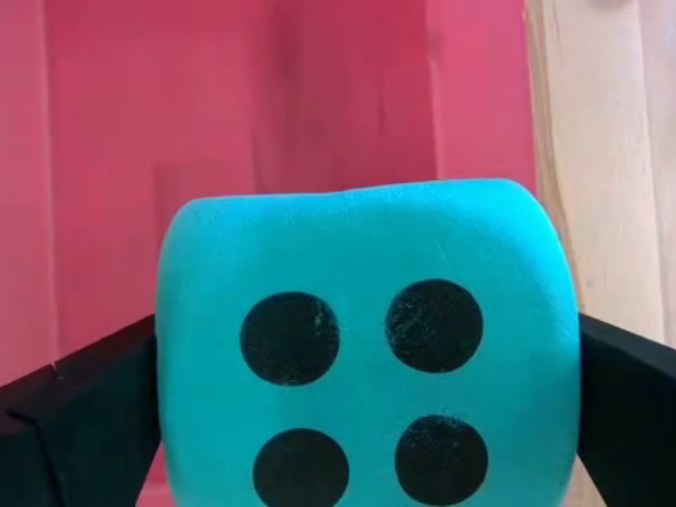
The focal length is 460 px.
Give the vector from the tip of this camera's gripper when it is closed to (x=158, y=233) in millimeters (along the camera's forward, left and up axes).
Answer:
(83, 84, 27)

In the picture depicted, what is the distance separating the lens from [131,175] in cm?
19.2

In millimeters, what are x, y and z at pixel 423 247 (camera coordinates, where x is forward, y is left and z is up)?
(77, -14, 1)

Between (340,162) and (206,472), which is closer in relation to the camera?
(206,472)

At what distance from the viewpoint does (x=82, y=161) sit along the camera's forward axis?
19.1 centimetres

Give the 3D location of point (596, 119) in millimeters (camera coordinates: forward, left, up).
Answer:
(205, -115, 60)

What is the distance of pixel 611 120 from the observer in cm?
20.6

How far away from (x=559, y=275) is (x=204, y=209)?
6.3 centimetres

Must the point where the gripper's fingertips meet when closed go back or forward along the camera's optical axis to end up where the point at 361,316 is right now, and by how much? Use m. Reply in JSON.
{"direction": "back", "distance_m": 0.032}

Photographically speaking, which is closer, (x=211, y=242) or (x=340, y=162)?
(x=211, y=242)

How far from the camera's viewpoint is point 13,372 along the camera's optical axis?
0.19m

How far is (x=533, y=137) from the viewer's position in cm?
20.3

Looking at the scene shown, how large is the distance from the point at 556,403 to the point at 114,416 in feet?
0.25

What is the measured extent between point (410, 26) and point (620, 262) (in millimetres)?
139

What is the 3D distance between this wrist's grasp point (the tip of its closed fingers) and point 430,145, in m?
0.12

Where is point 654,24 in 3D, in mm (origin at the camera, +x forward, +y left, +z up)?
(207, -142, 103)

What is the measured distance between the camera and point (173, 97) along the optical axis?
19.3 cm

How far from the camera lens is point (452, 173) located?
200 millimetres

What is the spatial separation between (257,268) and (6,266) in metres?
0.17

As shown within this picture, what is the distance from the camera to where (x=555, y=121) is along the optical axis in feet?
0.67

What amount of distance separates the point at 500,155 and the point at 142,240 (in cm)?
15.9

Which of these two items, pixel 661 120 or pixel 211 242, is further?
pixel 661 120

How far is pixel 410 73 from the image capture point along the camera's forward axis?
0.20 m

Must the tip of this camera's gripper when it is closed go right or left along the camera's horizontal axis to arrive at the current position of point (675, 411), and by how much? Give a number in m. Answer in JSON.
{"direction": "right", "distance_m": 0.043}

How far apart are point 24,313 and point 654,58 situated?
29.7cm
